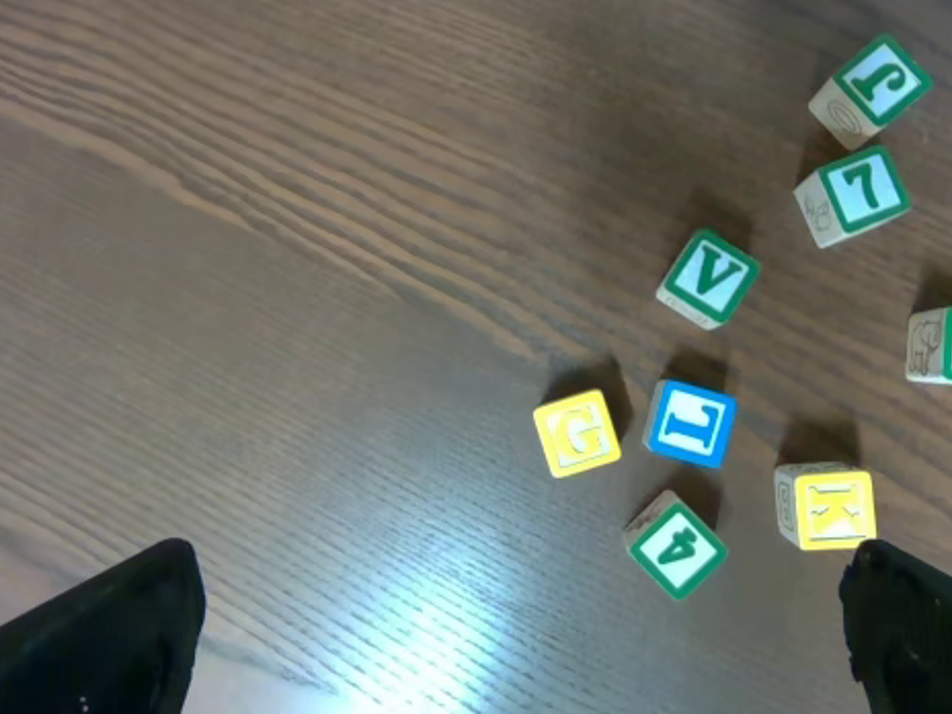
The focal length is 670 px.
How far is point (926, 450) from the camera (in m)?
0.291
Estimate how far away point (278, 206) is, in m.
0.324
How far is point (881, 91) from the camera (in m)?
0.271
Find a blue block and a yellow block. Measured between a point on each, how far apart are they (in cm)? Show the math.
Blue block: pixel (690, 419), depth ≈ 27.1 cm
Yellow block: pixel (573, 419), depth ≈ 27.6 cm
Difference in the image plane ≈ 4.7 cm
Depth difference = 27.6 − 27.1 = 0.5 cm
Straight-line distance = √(difference in the image plane² + depth difference²) = √(4.7² + 0.5²) = 4.7 cm
